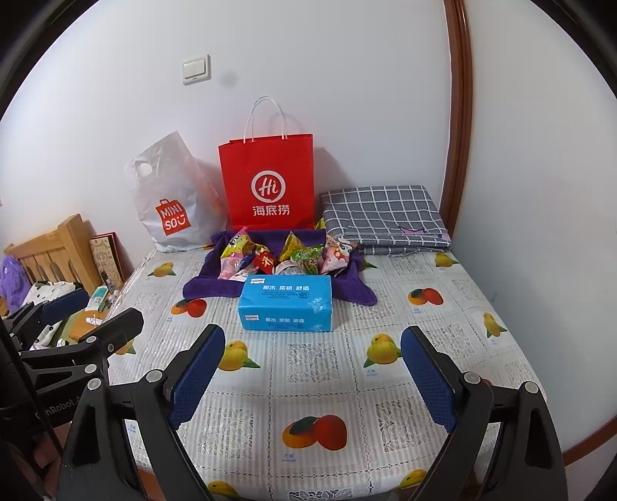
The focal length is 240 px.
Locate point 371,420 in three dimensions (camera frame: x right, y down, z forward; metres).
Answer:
(0.078, 0.213, 0.262)

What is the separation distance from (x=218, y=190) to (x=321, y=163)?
0.326 metres

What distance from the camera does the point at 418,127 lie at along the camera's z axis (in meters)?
0.601

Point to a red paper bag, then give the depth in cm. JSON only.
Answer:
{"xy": [267, 183], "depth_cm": 55.1}

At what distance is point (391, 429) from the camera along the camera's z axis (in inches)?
9.73

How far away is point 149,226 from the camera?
0.555 meters

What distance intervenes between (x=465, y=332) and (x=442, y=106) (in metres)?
0.669

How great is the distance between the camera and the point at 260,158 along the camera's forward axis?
0.515m

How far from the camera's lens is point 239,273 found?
0.469 metres

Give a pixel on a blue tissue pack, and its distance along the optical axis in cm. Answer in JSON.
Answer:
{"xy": [286, 308], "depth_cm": 36.9}

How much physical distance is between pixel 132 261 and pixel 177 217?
481 millimetres

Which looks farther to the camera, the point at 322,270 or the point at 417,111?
the point at 417,111

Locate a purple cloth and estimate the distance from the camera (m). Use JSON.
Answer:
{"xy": [204, 287], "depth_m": 0.452}

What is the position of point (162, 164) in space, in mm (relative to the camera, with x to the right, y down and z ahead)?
(-351, -228, 437)

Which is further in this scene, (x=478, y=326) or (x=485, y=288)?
(x=485, y=288)

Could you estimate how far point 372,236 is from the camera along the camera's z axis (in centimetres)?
56.2

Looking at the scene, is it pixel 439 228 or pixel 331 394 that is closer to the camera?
pixel 331 394

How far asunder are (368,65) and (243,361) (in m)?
0.782

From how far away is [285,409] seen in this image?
0.919 ft

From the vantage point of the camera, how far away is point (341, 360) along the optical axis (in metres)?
0.346
